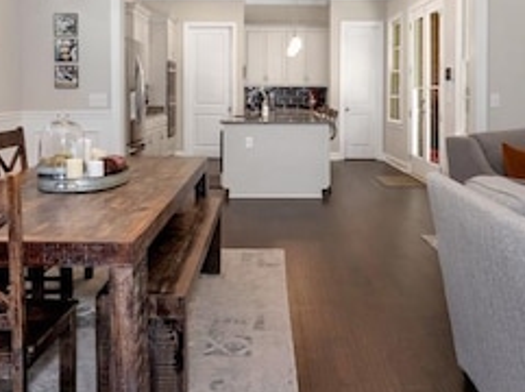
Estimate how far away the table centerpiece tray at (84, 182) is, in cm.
249.6
